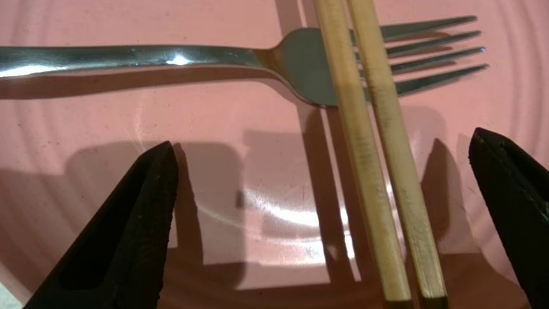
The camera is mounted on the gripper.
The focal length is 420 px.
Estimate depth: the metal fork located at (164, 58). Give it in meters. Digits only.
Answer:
0.127
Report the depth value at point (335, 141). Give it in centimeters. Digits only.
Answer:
13.6
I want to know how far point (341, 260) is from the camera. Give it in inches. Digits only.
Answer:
4.8
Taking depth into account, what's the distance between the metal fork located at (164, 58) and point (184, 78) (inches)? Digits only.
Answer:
0.4
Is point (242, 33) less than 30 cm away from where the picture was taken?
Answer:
Yes
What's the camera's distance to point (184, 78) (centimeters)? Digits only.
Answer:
13.7
